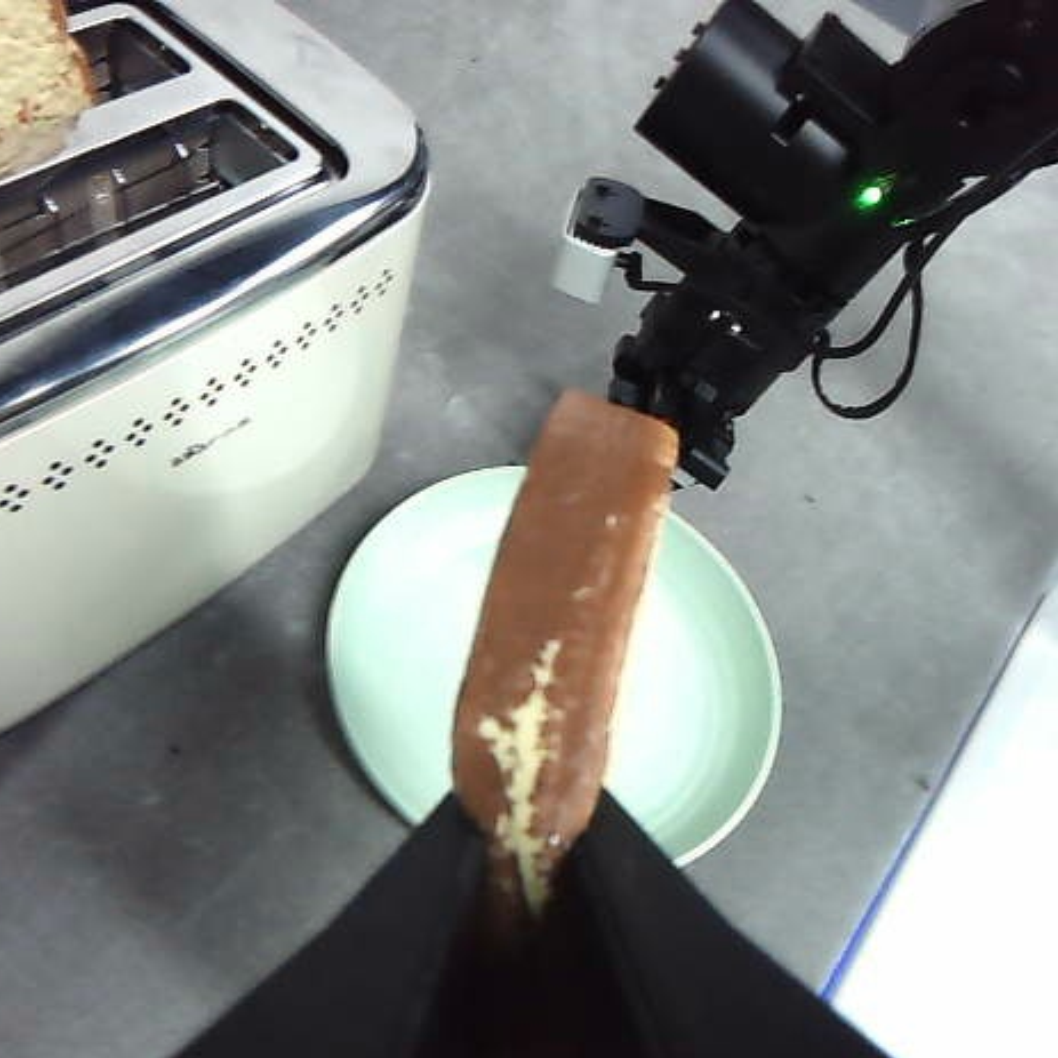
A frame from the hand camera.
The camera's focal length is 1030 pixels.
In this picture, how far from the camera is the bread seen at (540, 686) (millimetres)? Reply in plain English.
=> Along the camera's viewing axis, the bread seen at (540, 686) is 97 millimetres out.
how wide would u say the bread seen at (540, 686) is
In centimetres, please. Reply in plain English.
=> The bread seen at (540, 686) has a width of 1.5 centimetres.
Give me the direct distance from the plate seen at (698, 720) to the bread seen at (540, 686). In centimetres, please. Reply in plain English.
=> The Euclidean distance from the plate seen at (698, 720) to the bread seen at (540, 686) measures 39.4 centimetres.
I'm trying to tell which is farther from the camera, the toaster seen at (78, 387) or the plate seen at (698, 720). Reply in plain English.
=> Of the toaster seen at (78, 387) and the plate seen at (698, 720), the more remote from the camera is the plate.
